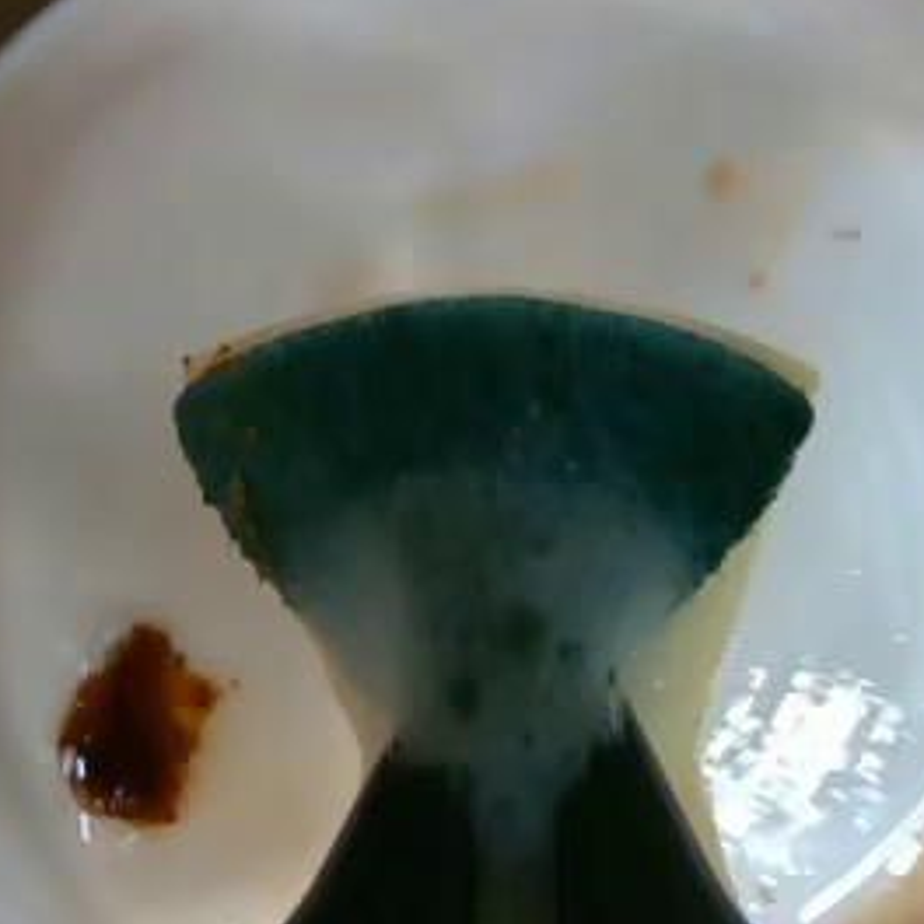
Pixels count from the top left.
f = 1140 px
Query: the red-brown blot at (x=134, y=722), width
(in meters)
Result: around 0.017 m
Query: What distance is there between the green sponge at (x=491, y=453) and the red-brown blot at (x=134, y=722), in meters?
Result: around 0.094 m
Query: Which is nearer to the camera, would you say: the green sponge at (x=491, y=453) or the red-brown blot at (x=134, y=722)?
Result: the green sponge
